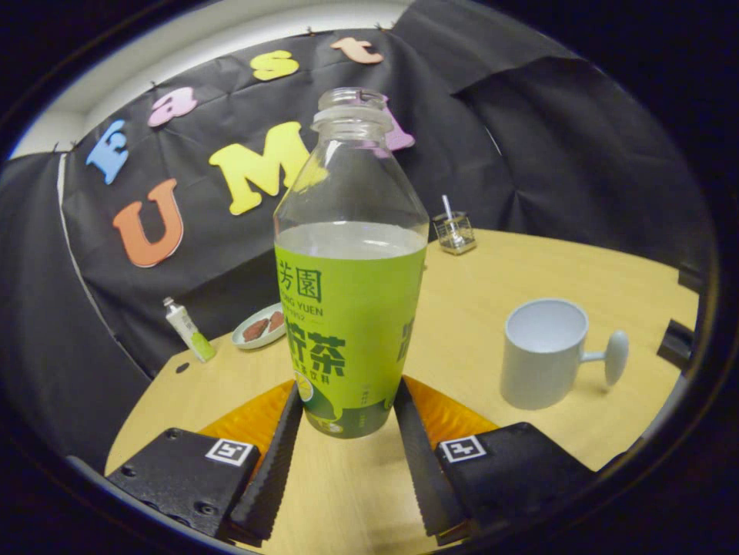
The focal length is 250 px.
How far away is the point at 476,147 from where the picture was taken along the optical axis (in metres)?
0.818

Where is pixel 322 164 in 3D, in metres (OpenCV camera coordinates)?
(-0.016, -0.048, 0.081)

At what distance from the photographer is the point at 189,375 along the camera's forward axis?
41.5 cm

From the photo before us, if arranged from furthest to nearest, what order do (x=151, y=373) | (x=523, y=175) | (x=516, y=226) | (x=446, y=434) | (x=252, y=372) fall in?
(x=516, y=226)
(x=523, y=175)
(x=151, y=373)
(x=252, y=372)
(x=446, y=434)

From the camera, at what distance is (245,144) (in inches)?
25.45

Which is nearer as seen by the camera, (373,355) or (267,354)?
(373,355)

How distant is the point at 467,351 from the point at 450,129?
0.969 meters

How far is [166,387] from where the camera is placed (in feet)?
1.226

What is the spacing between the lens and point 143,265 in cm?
57.4

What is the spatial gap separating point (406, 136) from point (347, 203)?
906 millimetres

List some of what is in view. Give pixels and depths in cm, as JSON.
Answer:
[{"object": "white ceramic cup", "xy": [538, 354], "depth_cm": 13.6}, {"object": "white stick", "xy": [446, 206], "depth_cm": 63.4}, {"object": "green label", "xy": [349, 308], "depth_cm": 8.4}]

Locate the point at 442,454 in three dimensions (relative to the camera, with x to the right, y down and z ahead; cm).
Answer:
(2.7, 7.0, 6.1)

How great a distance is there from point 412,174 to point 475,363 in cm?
77.0

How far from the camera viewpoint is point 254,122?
0.632m

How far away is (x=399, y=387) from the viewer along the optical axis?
0.436 ft

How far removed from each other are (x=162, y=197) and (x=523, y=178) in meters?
1.386

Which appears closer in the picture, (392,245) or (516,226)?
(392,245)

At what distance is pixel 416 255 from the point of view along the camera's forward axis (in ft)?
0.290
